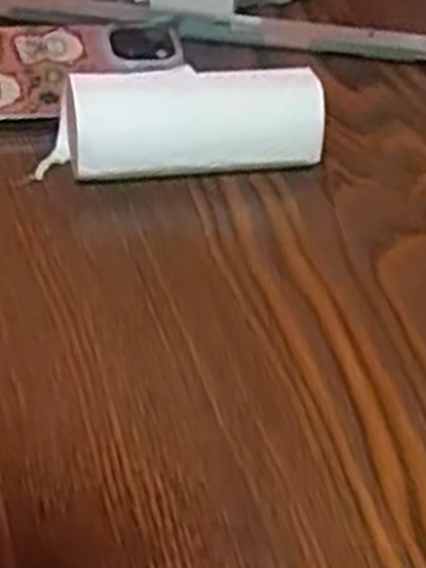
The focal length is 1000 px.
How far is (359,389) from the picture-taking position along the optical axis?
351 millimetres

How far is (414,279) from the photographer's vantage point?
392mm

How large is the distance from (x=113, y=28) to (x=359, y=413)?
0.233m

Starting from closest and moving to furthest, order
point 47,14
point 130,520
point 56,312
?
point 130,520
point 56,312
point 47,14

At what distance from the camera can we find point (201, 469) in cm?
32.6

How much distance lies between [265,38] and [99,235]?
0.489ft

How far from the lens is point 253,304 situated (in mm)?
373

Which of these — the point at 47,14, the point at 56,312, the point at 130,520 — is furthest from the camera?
the point at 47,14

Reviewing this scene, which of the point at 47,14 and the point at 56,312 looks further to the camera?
the point at 47,14

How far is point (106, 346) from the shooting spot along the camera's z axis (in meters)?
0.351

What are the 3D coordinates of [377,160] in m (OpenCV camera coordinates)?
(0.071, -0.054, 0.438)

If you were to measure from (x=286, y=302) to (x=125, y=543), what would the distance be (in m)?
0.117

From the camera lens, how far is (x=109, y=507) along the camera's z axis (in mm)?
310

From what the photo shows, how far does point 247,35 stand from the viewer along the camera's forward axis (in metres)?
0.487

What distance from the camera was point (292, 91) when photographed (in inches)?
16.15

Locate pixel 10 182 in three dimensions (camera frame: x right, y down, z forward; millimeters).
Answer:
(-83, -41, 409)

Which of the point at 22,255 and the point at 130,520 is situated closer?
the point at 130,520

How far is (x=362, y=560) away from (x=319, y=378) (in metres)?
0.069

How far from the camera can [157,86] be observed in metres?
0.405

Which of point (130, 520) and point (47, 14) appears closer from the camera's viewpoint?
point (130, 520)

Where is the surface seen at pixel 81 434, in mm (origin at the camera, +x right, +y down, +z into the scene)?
(-43, 49, 326)

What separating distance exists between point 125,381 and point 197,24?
0.698ft

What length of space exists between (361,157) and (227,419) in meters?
0.150
